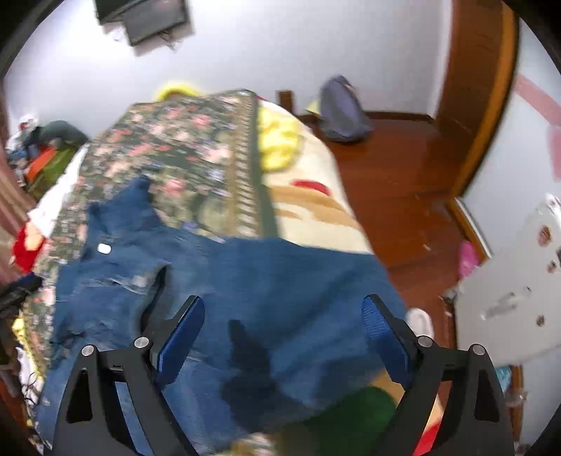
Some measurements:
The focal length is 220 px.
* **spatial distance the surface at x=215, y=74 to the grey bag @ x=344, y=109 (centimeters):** 89
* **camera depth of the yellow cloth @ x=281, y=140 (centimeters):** 42
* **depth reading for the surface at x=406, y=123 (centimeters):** 148
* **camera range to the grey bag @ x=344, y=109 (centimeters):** 119
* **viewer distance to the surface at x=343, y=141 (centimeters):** 130
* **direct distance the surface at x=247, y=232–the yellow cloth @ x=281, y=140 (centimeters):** 26
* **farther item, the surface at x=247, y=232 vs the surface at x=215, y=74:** surface at x=215, y=74
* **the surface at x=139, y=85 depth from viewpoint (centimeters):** 96
